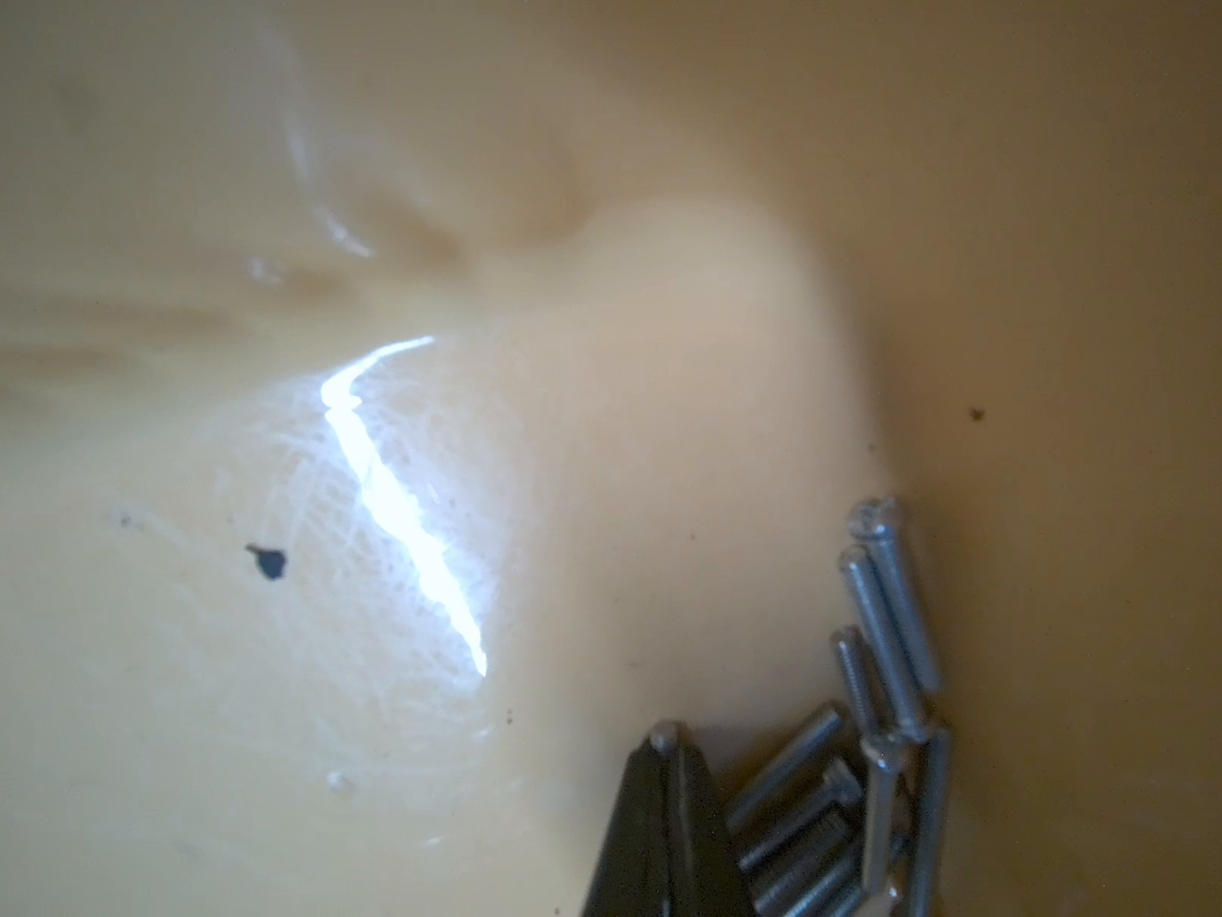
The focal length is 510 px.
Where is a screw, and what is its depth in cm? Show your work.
Location: (861, 584)
Opposite edges: (849, 547), (921, 741)
Span in pixels = sqrt((921 - 849)^2 + (741 - 547)^2) = 207 px
Physical span ≈ 3.8 cm
Distance from the camera = focal length * physical span / span in pixels = 510 * 3.8 / 207 = 9.4 cm
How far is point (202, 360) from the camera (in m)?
0.075
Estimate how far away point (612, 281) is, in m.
0.076
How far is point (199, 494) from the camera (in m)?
0.079
